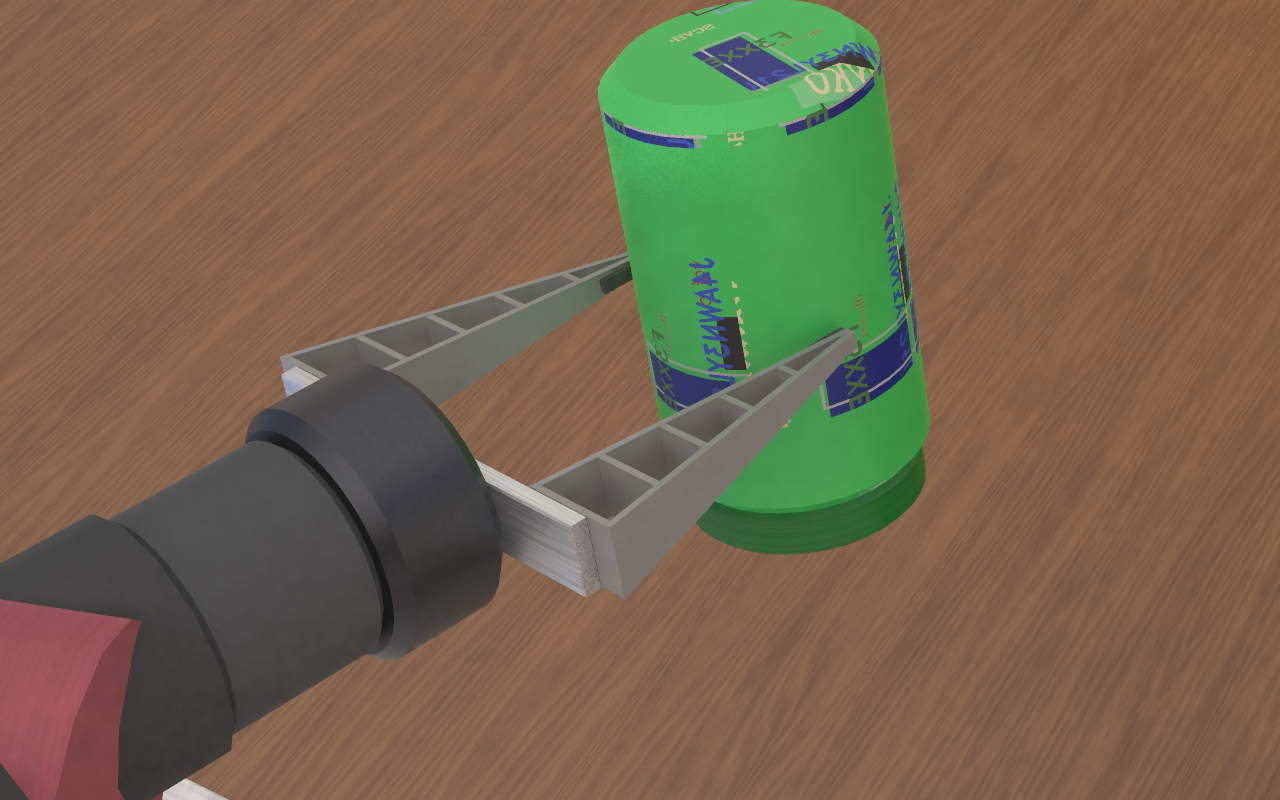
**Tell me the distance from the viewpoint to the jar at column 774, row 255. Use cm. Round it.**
79 cm.

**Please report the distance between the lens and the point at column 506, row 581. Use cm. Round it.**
207 cm.

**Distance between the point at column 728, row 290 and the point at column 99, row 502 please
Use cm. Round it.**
140 cm.

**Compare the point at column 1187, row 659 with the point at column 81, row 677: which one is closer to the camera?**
The point at column 81, row 677.

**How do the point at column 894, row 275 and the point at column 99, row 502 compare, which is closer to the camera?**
The point at column 894, row 275.

